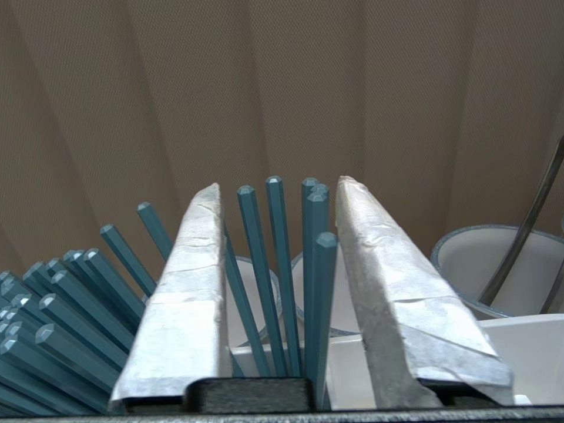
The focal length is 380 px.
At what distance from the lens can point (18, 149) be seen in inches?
10.50

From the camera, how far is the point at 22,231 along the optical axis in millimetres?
302

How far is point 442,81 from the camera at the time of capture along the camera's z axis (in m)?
0.29

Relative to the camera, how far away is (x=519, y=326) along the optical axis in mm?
240

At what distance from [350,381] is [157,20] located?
0.26 meters

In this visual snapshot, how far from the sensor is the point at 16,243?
30.7 cm

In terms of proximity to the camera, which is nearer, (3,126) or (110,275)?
(110,275)

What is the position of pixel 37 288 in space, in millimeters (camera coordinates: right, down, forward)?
(-107, 34, 158)

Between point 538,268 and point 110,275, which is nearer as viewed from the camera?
point 110,275

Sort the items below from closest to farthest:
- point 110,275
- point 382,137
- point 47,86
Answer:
1. point 110,275
2. point 47,86
3. point 382,137

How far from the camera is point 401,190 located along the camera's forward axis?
0.34 meters

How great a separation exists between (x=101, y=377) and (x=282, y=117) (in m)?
0.21

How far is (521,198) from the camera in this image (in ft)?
1.19

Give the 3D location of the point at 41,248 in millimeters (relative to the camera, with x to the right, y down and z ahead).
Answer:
(-209, 32, 313)

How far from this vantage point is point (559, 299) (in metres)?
0.29

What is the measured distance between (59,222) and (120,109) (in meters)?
0.12

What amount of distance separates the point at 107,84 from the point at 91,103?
0.02 metres

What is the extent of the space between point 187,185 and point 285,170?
81 millimetres

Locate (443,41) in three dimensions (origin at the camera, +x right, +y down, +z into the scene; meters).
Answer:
(0.112, -0.118, 0.270)

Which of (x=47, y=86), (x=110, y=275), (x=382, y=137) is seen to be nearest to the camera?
(x=110, y=275)

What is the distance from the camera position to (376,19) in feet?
0.84

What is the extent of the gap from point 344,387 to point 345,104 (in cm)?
19.7

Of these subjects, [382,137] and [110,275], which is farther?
[382,137]
